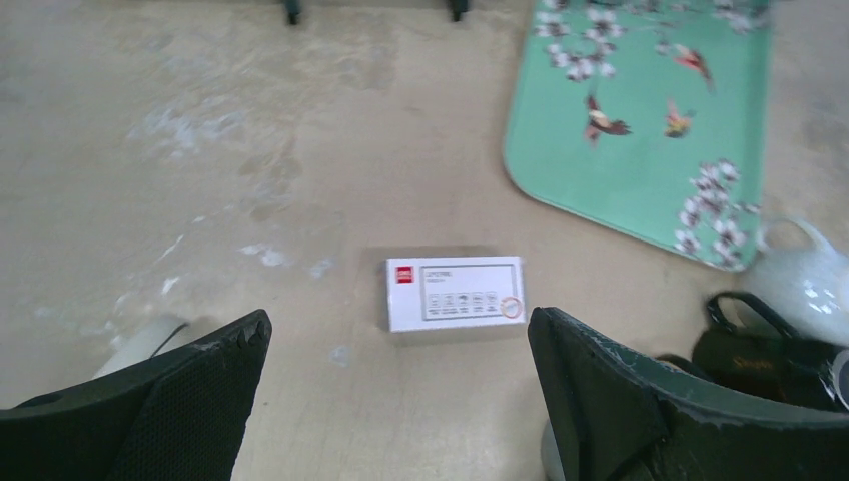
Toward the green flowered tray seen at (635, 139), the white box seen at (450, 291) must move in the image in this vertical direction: up.
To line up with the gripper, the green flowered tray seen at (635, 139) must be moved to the left in this image.
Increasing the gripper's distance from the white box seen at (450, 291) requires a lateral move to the left.
